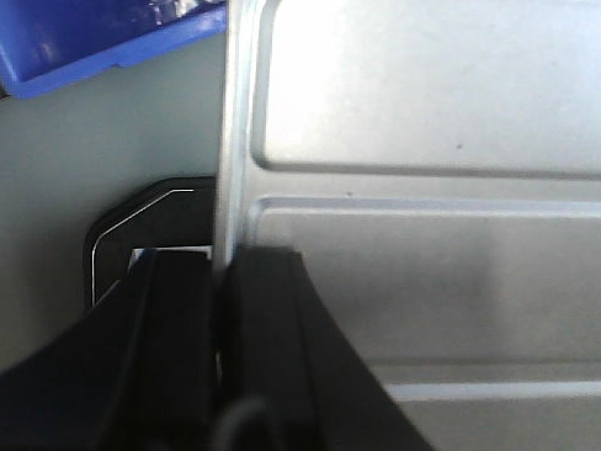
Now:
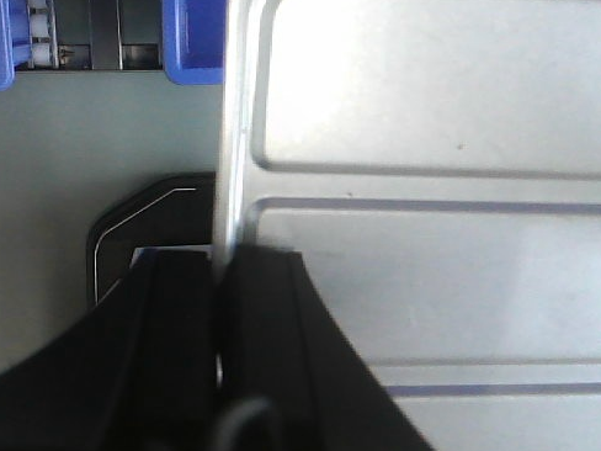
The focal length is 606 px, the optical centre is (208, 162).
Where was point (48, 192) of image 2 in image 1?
[44, 194]
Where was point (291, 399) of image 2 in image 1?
on the gripper
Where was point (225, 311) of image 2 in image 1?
on the gripper
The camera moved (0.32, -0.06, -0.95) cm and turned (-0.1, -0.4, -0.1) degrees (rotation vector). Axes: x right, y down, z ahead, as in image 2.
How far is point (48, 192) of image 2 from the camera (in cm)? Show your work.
In image 1: (44, 194)
Lens distortion: small
With the camera's turn undone = (44, 194) rotated by (0.1, 0.4, 0.1) degrees = (48, 193)
Disparity in y = 193 - 192 = 1 px, too small to triangulate
Depth ≈ 96.6 cm
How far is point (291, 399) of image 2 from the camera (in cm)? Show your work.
In image 1: it moves with the camera, so can't triangulate
Depth ≈ 7.9 cm
